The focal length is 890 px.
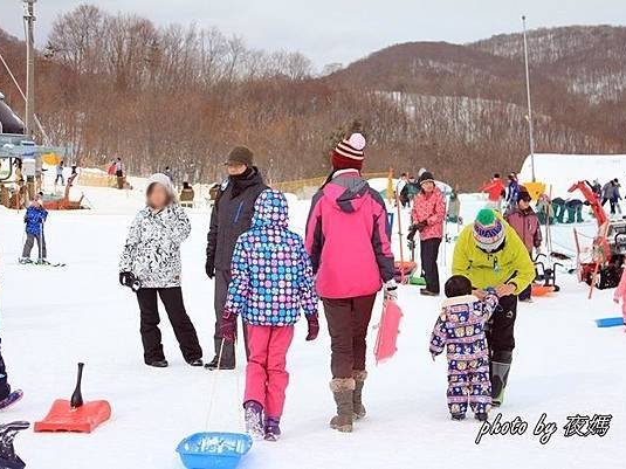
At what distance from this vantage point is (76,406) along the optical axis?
565 centimetres

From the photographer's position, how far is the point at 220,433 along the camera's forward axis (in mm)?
4899

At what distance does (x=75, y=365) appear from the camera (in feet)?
25.0

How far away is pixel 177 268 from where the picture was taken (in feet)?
24.3

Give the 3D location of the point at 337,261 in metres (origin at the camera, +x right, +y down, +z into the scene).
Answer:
(0.15, 0.16, 5.44)

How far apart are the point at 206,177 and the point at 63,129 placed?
1162 centimetres

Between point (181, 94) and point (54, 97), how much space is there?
1088 centimetres

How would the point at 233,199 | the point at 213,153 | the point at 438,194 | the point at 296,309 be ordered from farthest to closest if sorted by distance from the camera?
the point at 213,153
the point at 438,194
the point at 233,199
the point at 296,309

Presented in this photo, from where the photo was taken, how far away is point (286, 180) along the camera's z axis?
66.3m

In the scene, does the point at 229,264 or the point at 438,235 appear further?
the point at 438,235

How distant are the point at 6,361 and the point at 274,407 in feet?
11.2

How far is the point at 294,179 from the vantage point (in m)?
66.7

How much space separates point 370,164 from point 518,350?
67942 mm

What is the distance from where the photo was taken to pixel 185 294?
42.4 ft

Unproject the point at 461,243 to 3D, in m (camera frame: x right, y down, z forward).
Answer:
(1.00, 0.06, 6.00)

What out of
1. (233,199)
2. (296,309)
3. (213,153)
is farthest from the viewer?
(213,153)

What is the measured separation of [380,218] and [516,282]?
108 cm

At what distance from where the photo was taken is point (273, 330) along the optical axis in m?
5.27

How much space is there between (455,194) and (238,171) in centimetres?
1981

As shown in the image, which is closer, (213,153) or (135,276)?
(135,276)

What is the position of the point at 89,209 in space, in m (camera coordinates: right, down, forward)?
(-8.49, -0.93, 33.78)

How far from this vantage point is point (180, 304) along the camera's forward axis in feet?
24.6
